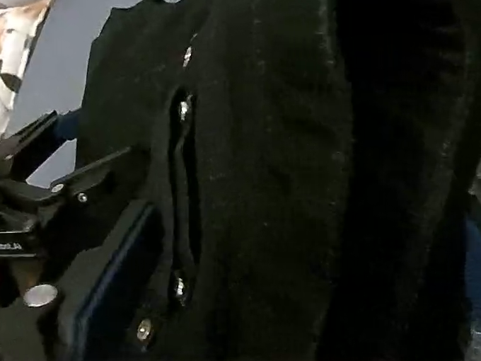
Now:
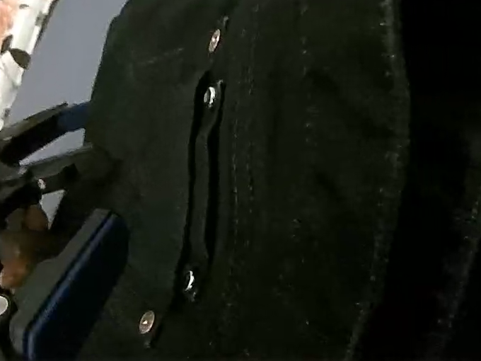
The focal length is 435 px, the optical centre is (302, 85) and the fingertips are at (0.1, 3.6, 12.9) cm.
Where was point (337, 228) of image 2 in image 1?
[295, 227]
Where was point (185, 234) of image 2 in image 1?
[174, 240]
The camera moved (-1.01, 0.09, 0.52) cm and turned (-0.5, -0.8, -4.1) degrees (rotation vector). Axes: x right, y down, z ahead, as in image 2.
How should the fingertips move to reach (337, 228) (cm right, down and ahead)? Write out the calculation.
In image 1: (295, 227)
Lens distortion: small
Corrected for the turn = (295, 227) rotated by (0.5, 0.8, 4.1) degrees = (291, 222)
Disparity in x = 291 - 337 = -46 px
Pixels from centre = 291 - 302 = -11 px
Depth = (focal length × move right - pixels from centre × move ahead) / disparity = (435 × (-1.01) - (-11) × 0.52) / (-46) = (-439.35 - (-5.72)) / (-46) = -433.63 / (-46) = 9.4 cm
Right of the camera = (x - centre x) × depth / focal length = (337 - 302) × 9.4 / 435 = 0.8 cm
Down from the camera = (y - centre y) × depth / focal length = (228 - 85) × 9.4 / 435 = 3.1 cm
From the fingertips = (right, down, depth) - fingertips = (0.8, 3.1, 9.4) - (0.1, 3.6, 12.9) = (0.7, -0.5, -3.5) cm
If I closed now, would that point be between the fingertips? maybe
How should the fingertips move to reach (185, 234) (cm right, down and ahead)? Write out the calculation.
In image 1: (174, 240)
Lens distortion: too large to triangulate
Estimated depth ≈ 14.6 cm
Right of the camera ≈ -4.2 cm
Down from the camera ≈ 5.4 cm
From the fingertips = (right, down, depth) - fingertips = (-4.2, 5.4, 14.6) - (0.1, 3.6, 12.9) = (-4.3, 1.8, 1.7) cm
If I closed now, would that point be between the fingertips? no
